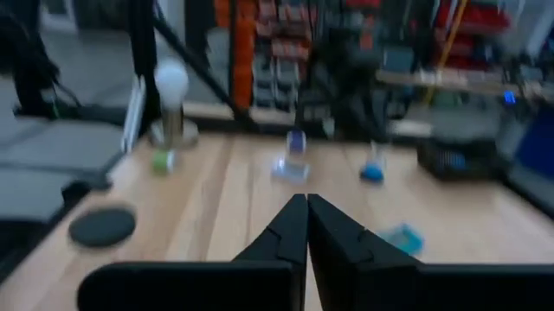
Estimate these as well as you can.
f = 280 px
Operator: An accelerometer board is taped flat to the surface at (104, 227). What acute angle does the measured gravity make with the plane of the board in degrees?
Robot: 88
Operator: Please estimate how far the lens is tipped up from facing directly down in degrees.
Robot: 62
